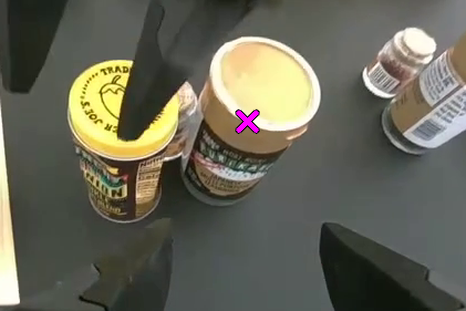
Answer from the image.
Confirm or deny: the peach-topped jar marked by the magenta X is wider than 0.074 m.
no
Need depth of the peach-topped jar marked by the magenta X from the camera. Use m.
0.169 m
